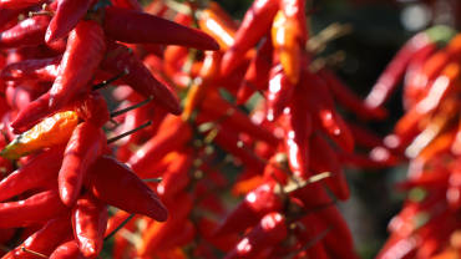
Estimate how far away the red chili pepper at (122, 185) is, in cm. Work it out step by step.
Edges: (92, 166), (165, 221)
True size ≈ 5.4 cm
Size in the image = √((165 - 92)² + (221 - 166)²) = 91 px
Focal length ≈ 2010 px
Depth = focal length × true size / size in the image = 2010 × 5.4 / 91 = 119.3 cm
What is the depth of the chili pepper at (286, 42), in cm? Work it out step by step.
Edges: (282, 12), (291, 82)
True size ≈ 4.6 cm
Size in the image = √((291 - 282)² + (82 - 12)²) = 71 px
Depth = focal length × true size / size in the image = 2010 × 4.6 / 71 = 130.2 cm
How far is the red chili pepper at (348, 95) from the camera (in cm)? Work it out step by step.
Edges: (318, 72), (382, 118)
True size ≈ 6.6 cm
Size in the image = √((382 - 318)² + (118 - 72)²) = 79 px
Depth = focal length × true size / size in the image = 2010 × 6.6 / 79 = 167.9 cm
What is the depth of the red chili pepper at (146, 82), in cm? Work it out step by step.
Edges: (104, 57), (181, 108)
True size ≈ 5.6 cm
Size in the image = √((181 - 104)² + (108 - 57)²) = 92 px
Depth = focal length × true size / size in the image = 2010 × 5.6 / 92 = 122.3 cm
